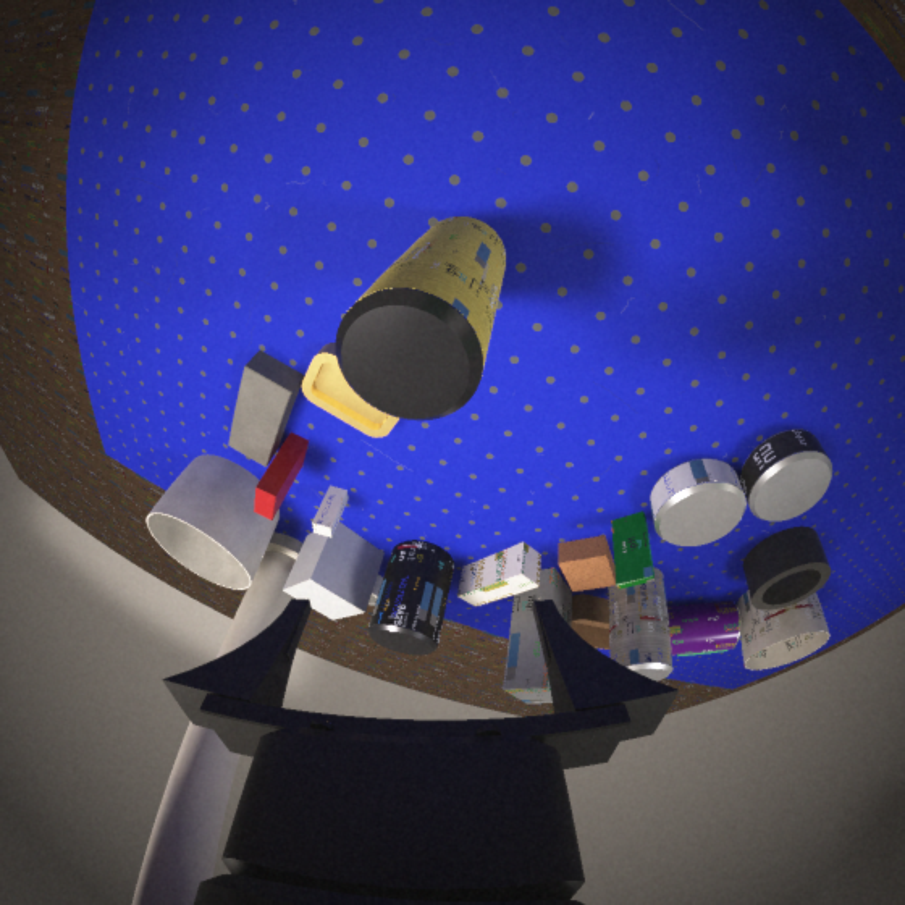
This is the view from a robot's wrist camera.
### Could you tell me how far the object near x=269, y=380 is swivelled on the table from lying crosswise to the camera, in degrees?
59°

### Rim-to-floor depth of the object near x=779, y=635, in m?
0.09 meters

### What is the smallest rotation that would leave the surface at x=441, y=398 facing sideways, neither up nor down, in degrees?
90°

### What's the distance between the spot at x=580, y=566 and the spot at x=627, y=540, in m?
0.06 meters

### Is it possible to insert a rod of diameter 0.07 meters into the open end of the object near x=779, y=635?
yes

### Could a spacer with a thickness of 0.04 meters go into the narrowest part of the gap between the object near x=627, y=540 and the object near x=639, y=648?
yes

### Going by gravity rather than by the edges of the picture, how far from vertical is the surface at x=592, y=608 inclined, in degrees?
0°

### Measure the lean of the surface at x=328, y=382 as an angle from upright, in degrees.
90°

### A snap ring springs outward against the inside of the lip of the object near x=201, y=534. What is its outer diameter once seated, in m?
0.14 meters

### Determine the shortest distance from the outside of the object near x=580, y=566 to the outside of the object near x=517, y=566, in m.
0.02 meters

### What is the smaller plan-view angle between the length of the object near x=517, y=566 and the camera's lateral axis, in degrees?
47°

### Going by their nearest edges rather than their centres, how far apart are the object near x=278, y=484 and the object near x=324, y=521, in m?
0.03 meters

